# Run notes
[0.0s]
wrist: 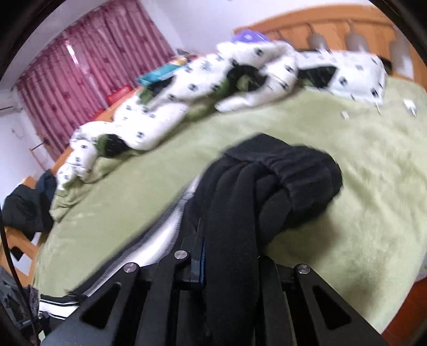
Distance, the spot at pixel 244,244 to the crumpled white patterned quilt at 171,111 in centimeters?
about 58.5 cm
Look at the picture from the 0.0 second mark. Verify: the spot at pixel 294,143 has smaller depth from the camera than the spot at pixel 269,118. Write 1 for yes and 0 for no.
1
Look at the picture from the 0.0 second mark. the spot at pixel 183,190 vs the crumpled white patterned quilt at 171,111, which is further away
the crumpled white patterned quilt at 171,111
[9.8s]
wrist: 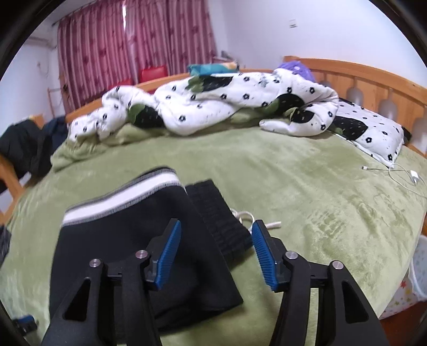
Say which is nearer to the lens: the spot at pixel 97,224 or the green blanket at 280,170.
the spot at pixel 97,224
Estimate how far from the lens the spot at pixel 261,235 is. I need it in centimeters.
about 9.9 cm
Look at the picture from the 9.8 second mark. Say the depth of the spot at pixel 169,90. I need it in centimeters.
about 66.5 cm
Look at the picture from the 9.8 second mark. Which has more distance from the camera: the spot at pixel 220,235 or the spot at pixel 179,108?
the spot at pixel 179,108
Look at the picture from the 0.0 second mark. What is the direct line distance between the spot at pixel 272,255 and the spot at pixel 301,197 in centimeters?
about 10.4 cm
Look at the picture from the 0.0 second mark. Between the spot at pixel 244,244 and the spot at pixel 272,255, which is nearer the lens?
the spot at pixel 244,244
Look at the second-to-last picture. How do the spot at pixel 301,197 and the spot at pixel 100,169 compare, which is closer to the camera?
the spot at pixel 301,197
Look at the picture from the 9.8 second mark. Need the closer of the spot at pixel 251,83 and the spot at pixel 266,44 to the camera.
the spot at pixel 251,83
